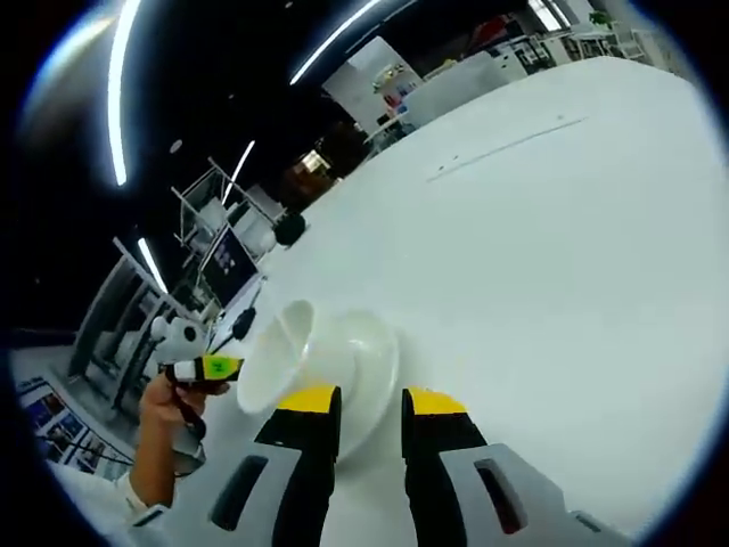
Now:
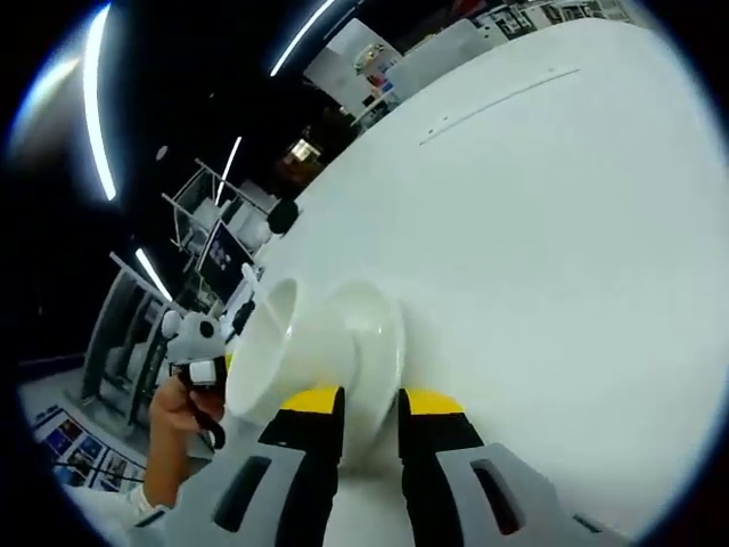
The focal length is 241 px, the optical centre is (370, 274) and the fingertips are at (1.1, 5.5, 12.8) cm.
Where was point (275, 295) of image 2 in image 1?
[291, 311]
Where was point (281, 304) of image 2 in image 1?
[294, 322]
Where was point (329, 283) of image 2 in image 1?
[332, 303]
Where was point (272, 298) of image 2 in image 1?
[289, 313]
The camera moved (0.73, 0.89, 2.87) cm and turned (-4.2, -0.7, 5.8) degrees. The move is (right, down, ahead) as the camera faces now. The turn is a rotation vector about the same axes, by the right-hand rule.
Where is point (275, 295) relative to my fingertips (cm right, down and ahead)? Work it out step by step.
In image 1: (291, 311)
Lens distortion: too large to triangulate
Depth ≈ 16.4 cm
Right of the camera ≈ -6.8 cm
Down from the camera ≈ 1.5 cm
Offset = (right, down, depth) - fingertips = (-6.8, 1.5, 16.4) - (1.1, 5.5, 12.8) = (-7.9, -4.0, 3.6) cm
Is that point where the fingertips would close? no
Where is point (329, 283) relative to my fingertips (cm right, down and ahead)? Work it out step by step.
In image 1: (332, 303)
Lens distortion: small
Corrected for the turn = (332, 303) rotated by (4.2, 0.7, -5.8) degrees = (337, 289)
Disparity in x = 337 - 329 = 8 px, too small to triangulate
Depth ≈ 28.7 cm
Right of the camera = (x - centre x) × depth / focal length = (329 - 370) × 28.7 / 241 = -4.9 cm
Down from the camera = (y - centre y) × depth / focal length = (283 - 274) × 28.7 / 241 = 1.1 cm
Offset = (right, down, depth) - fingertips = (-4.9, 1.1, 28.7) - (1.1, 5.5, 12.8) = (-6.0, -4.4, 15.9) cm
Is that point where the fingertips would close? no
